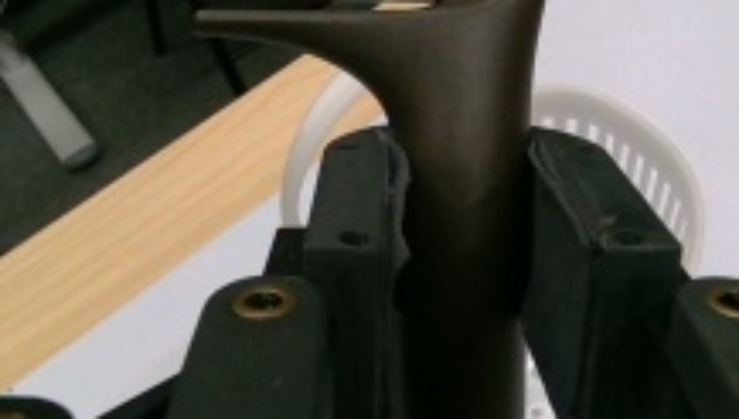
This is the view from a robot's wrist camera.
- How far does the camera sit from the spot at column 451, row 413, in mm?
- 91mm.
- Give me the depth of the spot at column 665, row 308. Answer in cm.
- 7.5cm.
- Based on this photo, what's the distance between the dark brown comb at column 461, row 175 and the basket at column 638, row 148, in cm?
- 16.3cm.
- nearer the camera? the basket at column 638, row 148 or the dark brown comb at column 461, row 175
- The dark brown comb.
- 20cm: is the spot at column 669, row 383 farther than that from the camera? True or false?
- False.
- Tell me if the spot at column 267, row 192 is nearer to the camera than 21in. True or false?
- True.
